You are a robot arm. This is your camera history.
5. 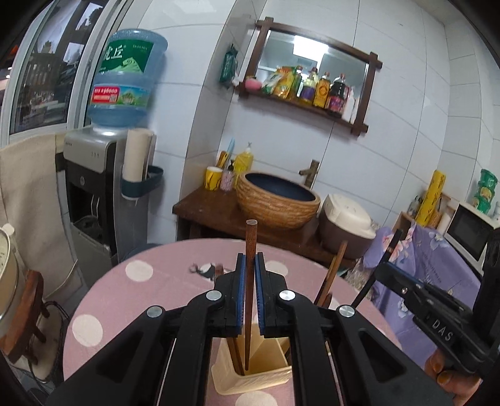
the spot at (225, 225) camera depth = 70.6 cm.
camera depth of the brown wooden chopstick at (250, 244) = 11.4 cm.
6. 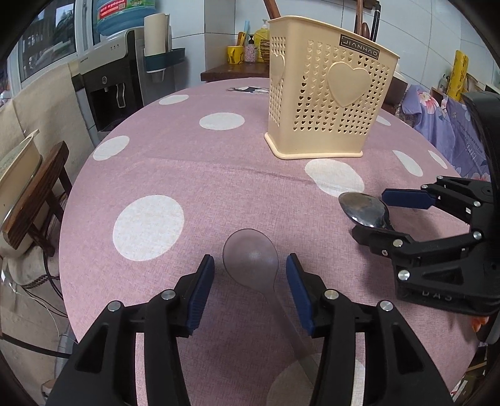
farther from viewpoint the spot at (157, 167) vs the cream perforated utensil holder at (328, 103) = The spot at (157, 167).
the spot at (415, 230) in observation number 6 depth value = 14.7 cm.
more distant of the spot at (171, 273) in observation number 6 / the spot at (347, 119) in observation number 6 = The spot at (347, 119) in observation number 6.
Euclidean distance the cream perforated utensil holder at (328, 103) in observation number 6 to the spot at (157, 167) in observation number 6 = 19.6 cm.
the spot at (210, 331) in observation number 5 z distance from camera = 6.0 cm.
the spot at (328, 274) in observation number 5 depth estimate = 22.4 cm.
